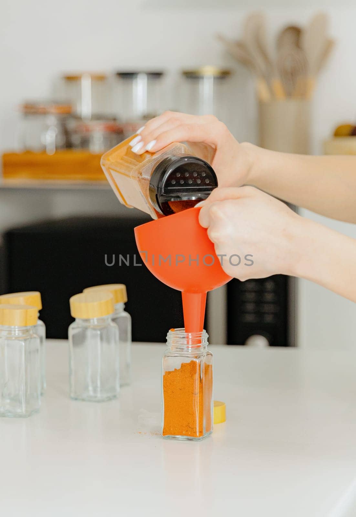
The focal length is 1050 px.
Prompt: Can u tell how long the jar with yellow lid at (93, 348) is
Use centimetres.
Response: About 10.5 centimetres

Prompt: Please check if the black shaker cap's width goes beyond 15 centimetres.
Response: No

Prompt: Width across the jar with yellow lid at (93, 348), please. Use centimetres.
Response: About 4.8 centimetres

